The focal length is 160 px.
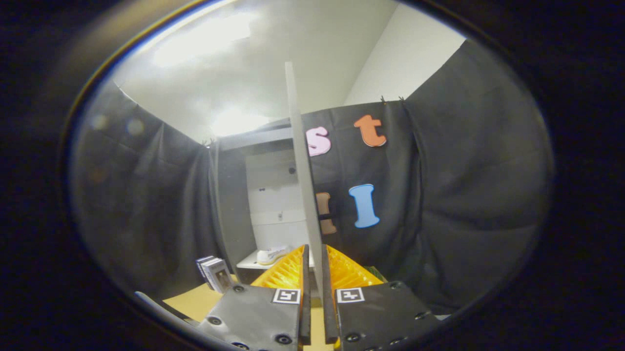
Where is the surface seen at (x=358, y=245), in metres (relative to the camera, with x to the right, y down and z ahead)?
(0.269, 0.475, 0.942)

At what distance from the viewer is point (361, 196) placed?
97.5cm

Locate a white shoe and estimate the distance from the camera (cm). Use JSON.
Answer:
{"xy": [271, 254], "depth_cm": 53.5}

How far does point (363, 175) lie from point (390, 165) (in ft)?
0.657

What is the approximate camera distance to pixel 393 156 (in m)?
0.944

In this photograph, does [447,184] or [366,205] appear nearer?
[447,184]

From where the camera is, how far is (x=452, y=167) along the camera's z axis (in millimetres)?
601

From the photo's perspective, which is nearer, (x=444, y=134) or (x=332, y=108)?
(x=444, y=134)

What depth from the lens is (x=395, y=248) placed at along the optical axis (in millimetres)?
865

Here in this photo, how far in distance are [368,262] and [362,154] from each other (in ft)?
2.721

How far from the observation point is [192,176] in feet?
2.952

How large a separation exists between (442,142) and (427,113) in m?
0.234

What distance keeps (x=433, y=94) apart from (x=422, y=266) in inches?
49.75

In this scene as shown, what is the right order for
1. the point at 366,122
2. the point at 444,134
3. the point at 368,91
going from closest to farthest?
the point at 444,134
the point at 366,122
the point at 368,91

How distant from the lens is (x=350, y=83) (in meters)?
1.881

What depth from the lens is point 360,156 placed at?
3.305ft

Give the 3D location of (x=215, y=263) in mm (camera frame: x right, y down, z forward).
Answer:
(-510, 470, 578)

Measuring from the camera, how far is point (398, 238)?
0.870 metres

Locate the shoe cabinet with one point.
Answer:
(273, 195)
